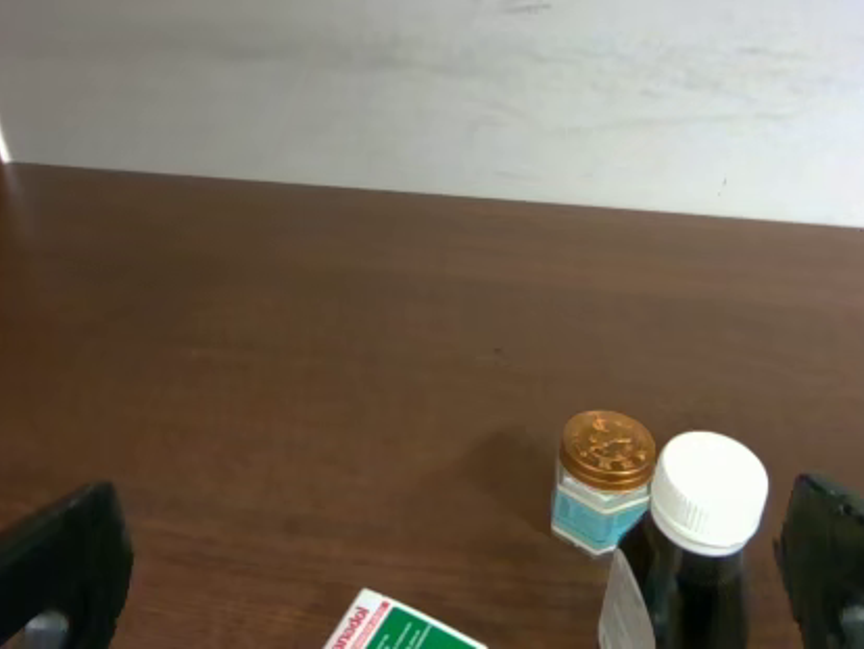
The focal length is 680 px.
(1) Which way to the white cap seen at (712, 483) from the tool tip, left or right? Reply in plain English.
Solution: To center on the white cap seen at (712, 483), the arm must translate right.
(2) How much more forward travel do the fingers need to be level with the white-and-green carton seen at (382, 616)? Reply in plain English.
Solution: The approach-axis offset between the TCP and the white-and-green carton seen at (382, 616) is 9 cm.
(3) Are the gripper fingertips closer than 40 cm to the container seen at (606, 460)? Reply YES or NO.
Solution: YES
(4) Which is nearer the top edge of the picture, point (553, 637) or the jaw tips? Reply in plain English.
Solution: The jaw tips are closer to the top edge than point (553, 637).
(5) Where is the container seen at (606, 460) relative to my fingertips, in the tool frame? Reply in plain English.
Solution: Using the gripper's own axes, the move from the fingertips to the container seen at (606, 460) is 6 cm right, 12 cm down and 14 cm forward.
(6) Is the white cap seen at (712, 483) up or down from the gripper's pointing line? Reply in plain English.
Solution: For pointing at the white cap seen at (712, 483), the required vertical shift in gripper coordinates is down.
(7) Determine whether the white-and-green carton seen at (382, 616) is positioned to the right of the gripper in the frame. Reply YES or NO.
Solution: NO
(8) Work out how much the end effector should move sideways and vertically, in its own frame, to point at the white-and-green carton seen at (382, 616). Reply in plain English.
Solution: The sideways and vertical offset from the gripper's axis to the white-and-green carton seen at (382, 616) is 3 cm left and 14 cm down.
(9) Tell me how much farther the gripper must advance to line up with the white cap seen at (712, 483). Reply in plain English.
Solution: Depth-wise, along the approach, the white cap seen at (712, 483) lies in front of the fingers by 7 cm.
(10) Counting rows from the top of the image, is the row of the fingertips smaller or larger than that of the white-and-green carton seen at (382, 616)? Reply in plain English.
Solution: The row number is smaller for the fingertips.
